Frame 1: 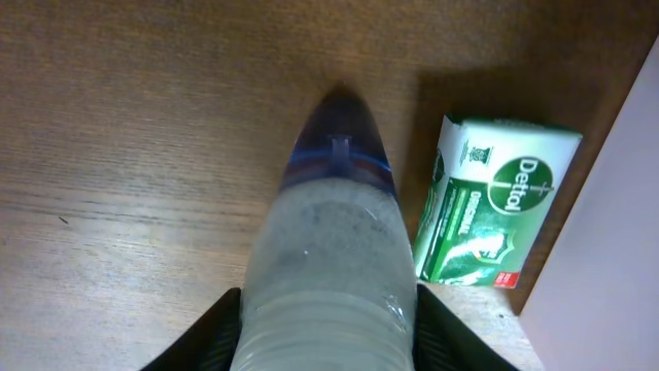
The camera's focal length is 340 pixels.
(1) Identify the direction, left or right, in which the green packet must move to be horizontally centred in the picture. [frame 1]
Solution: left
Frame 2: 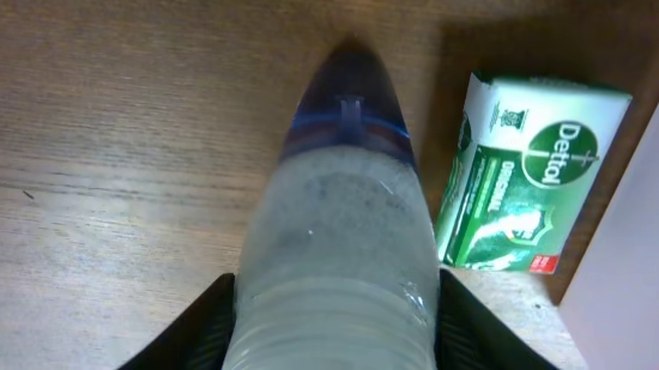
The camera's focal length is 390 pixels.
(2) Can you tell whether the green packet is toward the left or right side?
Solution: right
